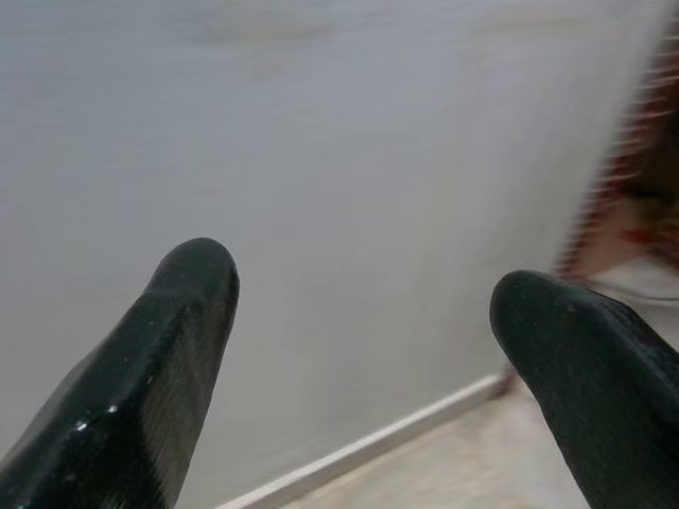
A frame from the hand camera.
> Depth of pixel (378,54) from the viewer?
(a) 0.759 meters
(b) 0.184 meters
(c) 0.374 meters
(c) 0.374 meters
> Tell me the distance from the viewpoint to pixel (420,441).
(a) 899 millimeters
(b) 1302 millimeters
(a) 899 millimeters
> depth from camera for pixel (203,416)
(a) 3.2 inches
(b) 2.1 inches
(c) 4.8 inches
(a) 3.2 inches
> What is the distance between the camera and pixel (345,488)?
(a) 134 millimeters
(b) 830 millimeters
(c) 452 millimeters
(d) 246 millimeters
(b) 830 millimeters
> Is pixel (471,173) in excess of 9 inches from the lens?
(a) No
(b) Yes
(b) Yes
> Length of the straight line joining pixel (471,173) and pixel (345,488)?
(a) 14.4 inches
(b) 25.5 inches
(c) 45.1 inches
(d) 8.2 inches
(b) 25.5 inches
